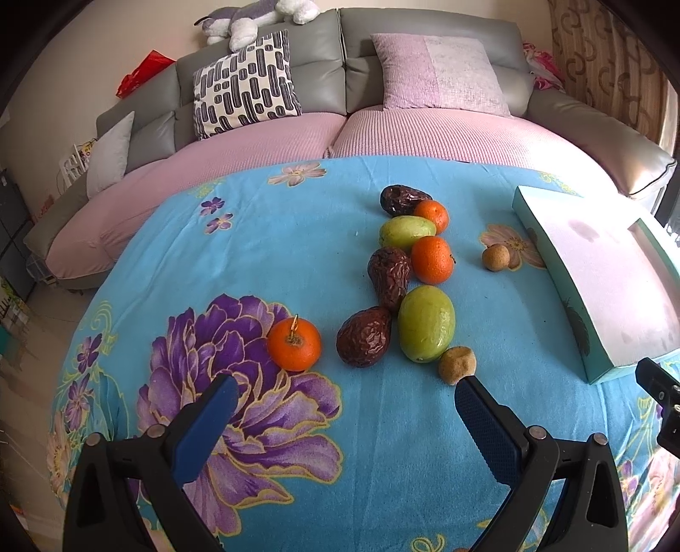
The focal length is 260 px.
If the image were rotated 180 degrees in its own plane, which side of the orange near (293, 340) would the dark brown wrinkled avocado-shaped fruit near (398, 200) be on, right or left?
left
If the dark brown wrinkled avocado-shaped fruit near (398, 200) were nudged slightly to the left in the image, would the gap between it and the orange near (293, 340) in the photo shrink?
yes
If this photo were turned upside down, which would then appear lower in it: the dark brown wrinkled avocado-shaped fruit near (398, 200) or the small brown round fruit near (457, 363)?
the dark brown wrinkled avocado-shaped fruit
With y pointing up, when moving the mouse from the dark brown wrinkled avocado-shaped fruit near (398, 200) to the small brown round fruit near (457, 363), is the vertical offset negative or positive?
negative
